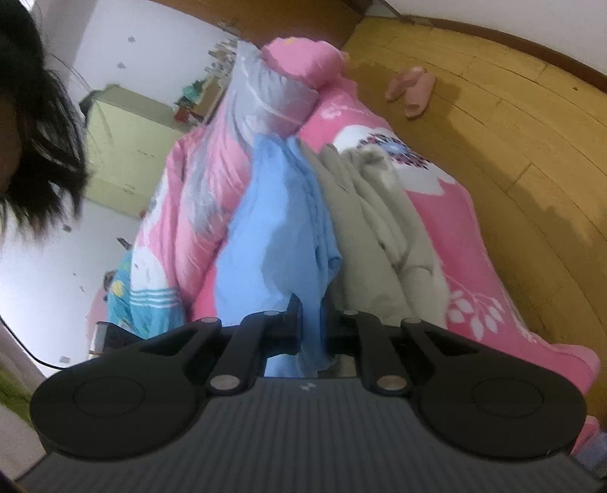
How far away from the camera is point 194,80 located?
1847mm

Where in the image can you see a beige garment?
(376, 228)

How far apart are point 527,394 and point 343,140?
0.516 meters

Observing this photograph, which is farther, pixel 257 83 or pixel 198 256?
pixel 198 256

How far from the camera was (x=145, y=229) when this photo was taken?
3.558 ft

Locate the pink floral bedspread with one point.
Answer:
[467,228]

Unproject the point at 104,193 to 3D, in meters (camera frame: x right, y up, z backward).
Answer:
(-1.765, 0.386, -1.933)

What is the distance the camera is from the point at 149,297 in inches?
40.94

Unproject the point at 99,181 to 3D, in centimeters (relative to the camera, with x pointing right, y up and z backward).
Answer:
(-176.3, 47.8, -184.7)

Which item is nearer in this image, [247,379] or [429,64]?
[247,379]

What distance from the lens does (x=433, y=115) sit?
928 millimetres

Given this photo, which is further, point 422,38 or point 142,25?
point 142,25

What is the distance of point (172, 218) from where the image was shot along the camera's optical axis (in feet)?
3.393

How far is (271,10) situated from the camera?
55.69 inches

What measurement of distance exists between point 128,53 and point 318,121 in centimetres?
210.5

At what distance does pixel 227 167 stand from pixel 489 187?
75.6cm

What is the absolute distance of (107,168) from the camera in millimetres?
1806

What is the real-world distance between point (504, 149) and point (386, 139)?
494 mm

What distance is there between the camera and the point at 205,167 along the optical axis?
2.759 feet
